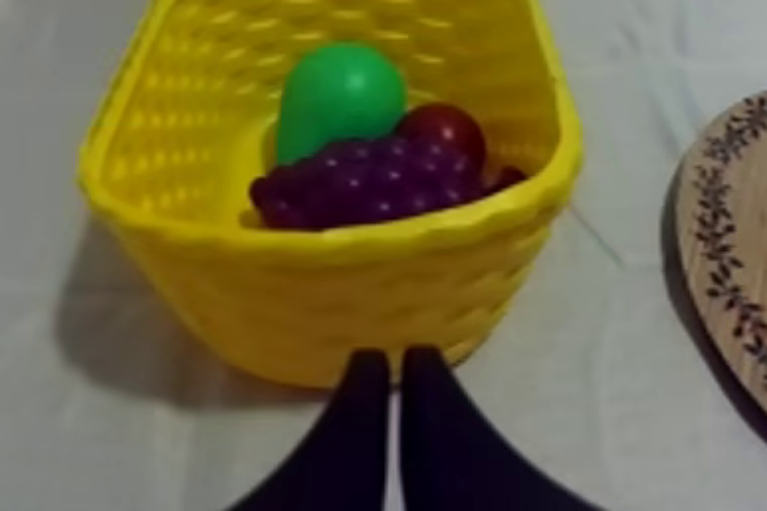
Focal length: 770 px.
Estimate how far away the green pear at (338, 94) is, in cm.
39.4
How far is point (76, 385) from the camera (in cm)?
32.8
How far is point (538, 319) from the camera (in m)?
0.342
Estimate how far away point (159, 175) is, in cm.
34.1
